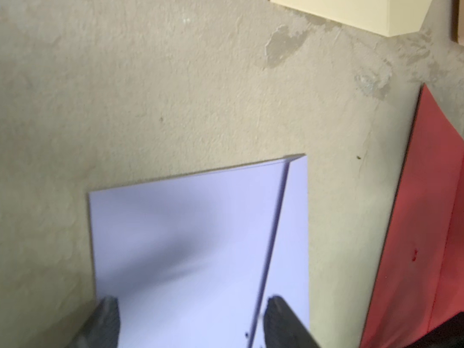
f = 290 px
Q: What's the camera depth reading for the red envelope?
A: 9.8 inches
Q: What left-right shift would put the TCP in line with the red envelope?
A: 8.1 inches right
